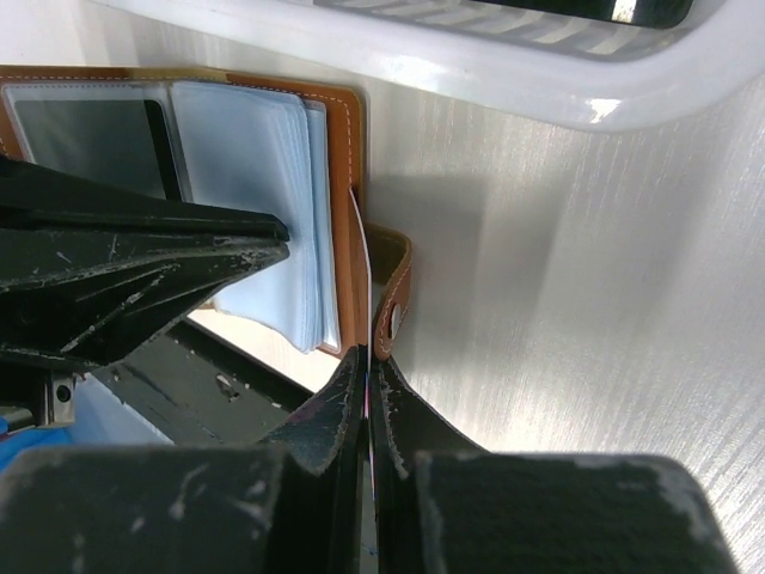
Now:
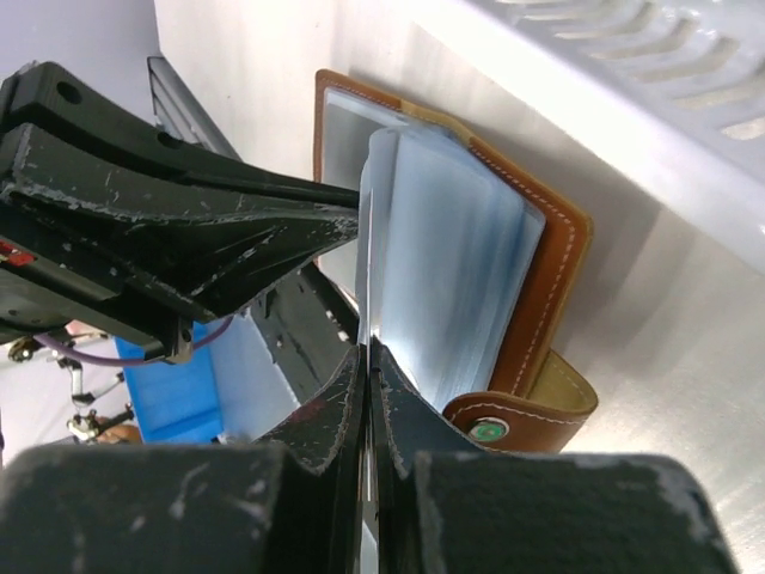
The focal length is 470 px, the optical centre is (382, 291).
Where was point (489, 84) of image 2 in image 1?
[145, 41]
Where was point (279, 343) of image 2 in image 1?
[116, 378]
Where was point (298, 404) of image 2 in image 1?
[157, 431]
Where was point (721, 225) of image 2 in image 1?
[185, 17]
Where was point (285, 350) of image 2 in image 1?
[125, 382]
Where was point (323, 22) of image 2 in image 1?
[25, 48]
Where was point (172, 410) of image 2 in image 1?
hidden
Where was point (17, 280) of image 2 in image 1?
out of view
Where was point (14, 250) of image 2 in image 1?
out of view
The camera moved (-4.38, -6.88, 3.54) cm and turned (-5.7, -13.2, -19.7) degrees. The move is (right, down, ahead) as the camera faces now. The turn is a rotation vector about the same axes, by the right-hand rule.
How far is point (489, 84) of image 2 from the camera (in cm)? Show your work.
In image 1: (145, 41)
Lens distortion: small
With the camera's turn undone = (145, 41) rotated by (5.7, 13.2, 19.7) degrees = (359, -52)
Disparity in y = -52 - 84 = -136 px
Pixels from centre = -52 - 291 = -343 px
Depth = (focal length * move down - pixels from centre * move ahead) / disparity = (470 * (-6.88) - (-343) * 3.54) / (-136) = (-3233.6 - (-1214.22)) / (-136) = -2019.38 / (-136) = 14.8 cm
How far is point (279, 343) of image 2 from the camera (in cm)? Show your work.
In image 1: (116, 378)
Lens distortion: small
With the camera's turn undone = (116, 378) rotated by (5.7, 13.2, 19.7) degrees = (239, 257)
Disparity in y = 257 - 343 = -86 px
Pixels from centre = 257 - 291 = -34 px
Depth = (focal length * move down - pixels from centre * move ahead) / disparity = (470 * (-6.88) - (-34) * 3.54) / (-86) = (-3233.6 - (-120.36)) / (-86) = -3113.24 / (-86) = 36.2 cm
